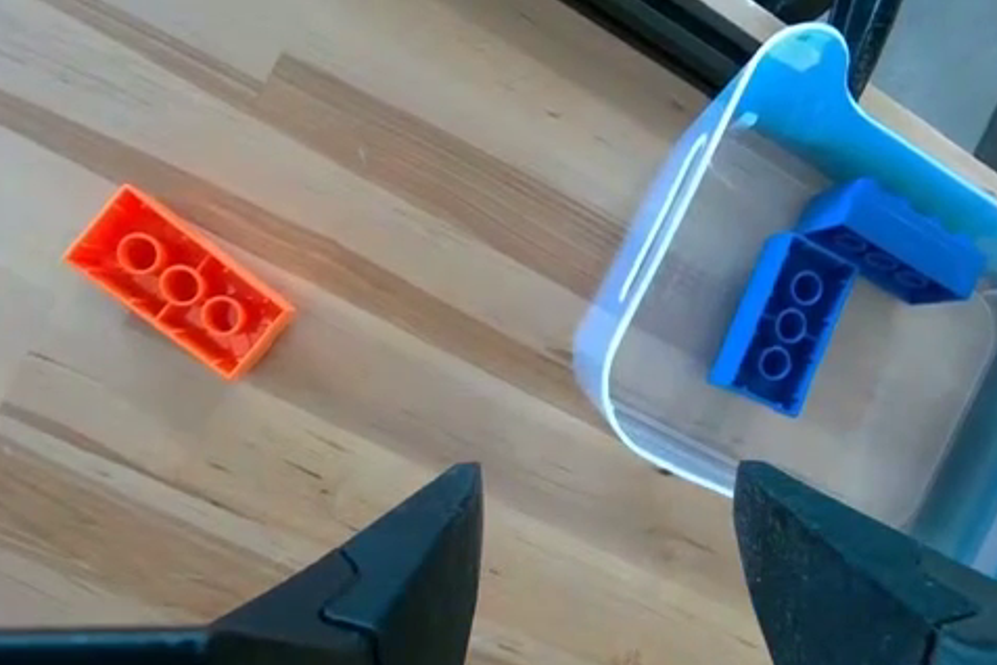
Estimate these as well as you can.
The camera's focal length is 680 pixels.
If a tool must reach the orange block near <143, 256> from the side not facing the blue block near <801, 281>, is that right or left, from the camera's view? left
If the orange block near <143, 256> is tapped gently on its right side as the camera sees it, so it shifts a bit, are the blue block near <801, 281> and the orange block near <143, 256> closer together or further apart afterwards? further apart
